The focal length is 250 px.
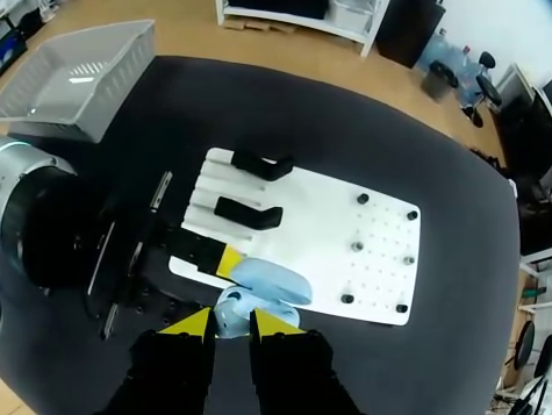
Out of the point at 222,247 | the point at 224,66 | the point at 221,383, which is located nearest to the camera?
the point at 222,247

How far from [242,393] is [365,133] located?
37.8cm

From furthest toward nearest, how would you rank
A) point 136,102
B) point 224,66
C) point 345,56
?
1. point 345,56
2. point 224,66
3. point 136,102

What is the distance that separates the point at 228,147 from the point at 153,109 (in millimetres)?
136

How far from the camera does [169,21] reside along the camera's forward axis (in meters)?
1.508

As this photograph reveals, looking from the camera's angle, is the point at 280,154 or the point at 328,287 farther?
the point at 280,154

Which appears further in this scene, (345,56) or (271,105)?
(345,56)

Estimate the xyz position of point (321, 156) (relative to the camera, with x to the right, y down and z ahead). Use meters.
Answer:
(0.060, -0.067, 0.316)

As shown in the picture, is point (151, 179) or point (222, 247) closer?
point (222, 247)

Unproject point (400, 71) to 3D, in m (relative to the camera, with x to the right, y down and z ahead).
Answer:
(1.026, -1.083, 1.567)

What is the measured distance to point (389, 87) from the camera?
1.468m

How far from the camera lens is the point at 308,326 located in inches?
9.68

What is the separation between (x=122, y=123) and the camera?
0.299 metres

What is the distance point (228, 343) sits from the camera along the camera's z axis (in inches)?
9.05

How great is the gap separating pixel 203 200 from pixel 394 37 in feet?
6.749

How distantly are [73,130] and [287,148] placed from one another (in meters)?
0.298

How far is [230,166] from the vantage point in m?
0.288

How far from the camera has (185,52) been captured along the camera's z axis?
1.368 meters

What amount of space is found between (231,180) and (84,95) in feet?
1.155

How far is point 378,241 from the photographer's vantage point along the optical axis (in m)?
0.284

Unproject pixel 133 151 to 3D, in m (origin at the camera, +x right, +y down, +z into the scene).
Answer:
(-0.189, -0.079, 0.286)

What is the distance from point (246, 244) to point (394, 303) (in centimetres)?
19.6

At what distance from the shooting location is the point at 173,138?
298 millimetres
